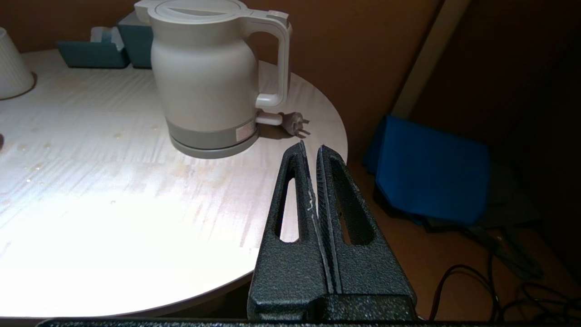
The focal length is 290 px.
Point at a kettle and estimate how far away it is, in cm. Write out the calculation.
Position in the image: (208, 76)
Edges: (157, 85), (289, 51)
Apparent size = sqrt((289 - 157)^2 + (85 - 51)^2) = 136 px
True size ≈ 17.6 cm
Distance = focal length * true size / apparent size = 290 * 17.6 / 136 = 37.5 cm
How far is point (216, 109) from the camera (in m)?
0.372
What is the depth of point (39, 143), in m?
0.447
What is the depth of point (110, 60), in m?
0.609
